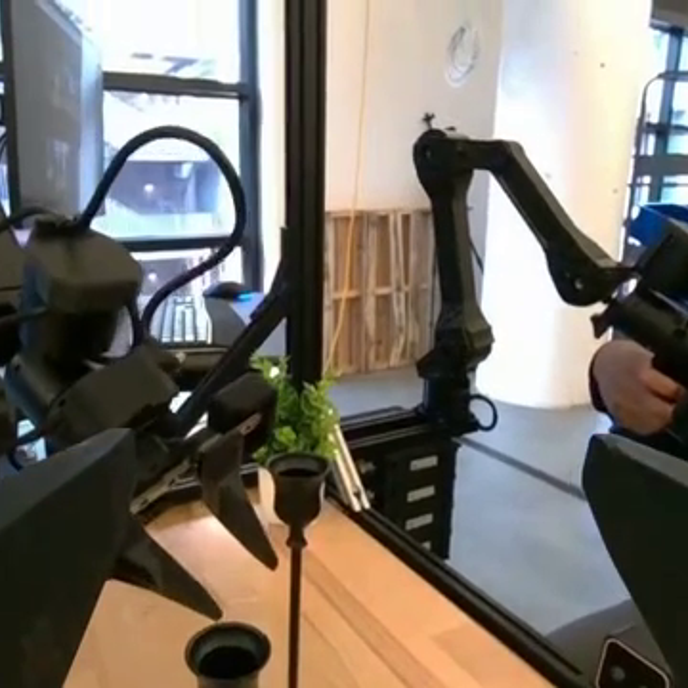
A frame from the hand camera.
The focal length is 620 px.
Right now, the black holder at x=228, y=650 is 17cm from the gripper tips.
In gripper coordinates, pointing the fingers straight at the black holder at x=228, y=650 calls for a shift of 4cm left and 14cm down.
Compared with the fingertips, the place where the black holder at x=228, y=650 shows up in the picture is lower.
